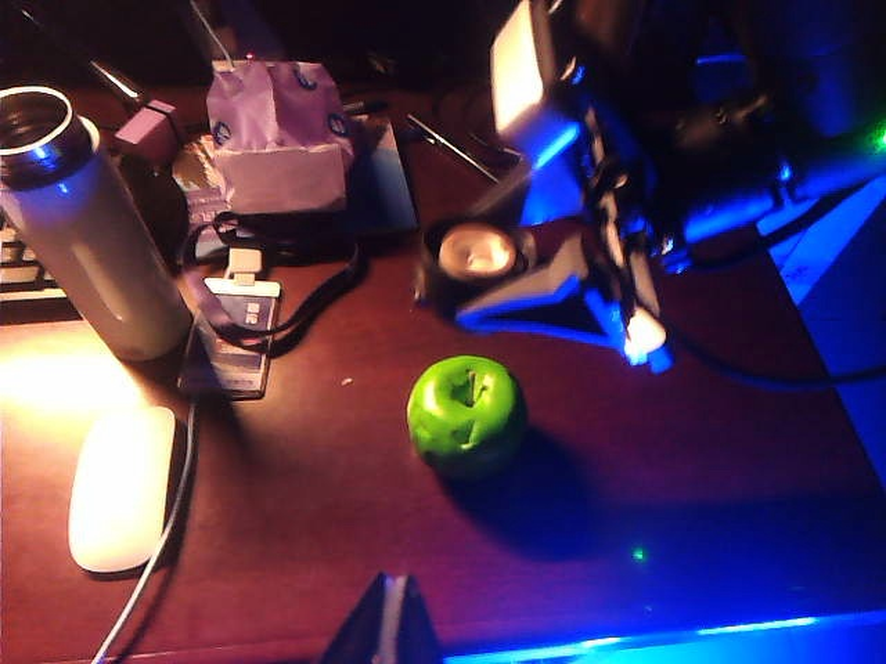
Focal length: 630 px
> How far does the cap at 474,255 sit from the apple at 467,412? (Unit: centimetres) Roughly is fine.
approximately 11 centimetres
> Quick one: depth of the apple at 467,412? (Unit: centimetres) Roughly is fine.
approximately 39 centimetres
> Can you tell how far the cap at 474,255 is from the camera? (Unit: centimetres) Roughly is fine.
approximately 33 centimetres
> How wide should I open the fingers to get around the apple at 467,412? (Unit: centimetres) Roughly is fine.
approximately 8 centimetres
